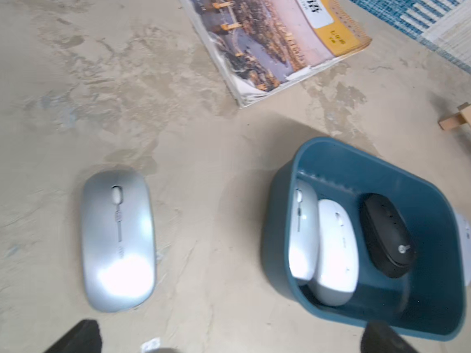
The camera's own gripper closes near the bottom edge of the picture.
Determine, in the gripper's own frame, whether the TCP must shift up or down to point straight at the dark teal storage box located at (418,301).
For pointing at the dark teal storage box located at (418,301), the required vertical shift in the tool frame is down.
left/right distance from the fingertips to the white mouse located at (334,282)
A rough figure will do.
Roughly 10 centimetres to the right for the white mouse located at (334,282).
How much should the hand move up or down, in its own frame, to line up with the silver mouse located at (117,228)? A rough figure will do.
In the end effector's frame, the vertical correction needed to align with the silver mouse located at (117,228) is 5 centimetres down.
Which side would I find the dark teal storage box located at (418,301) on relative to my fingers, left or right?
For the dark teal storage box, it's right.
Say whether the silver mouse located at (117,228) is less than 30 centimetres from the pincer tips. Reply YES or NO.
YES
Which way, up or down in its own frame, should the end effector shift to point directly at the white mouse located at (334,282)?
For pointing at the white mouse located at (334,282), the required vertical shift in the gripper's own frame is down.
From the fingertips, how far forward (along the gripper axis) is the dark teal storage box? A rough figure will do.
18 centimetres or so.
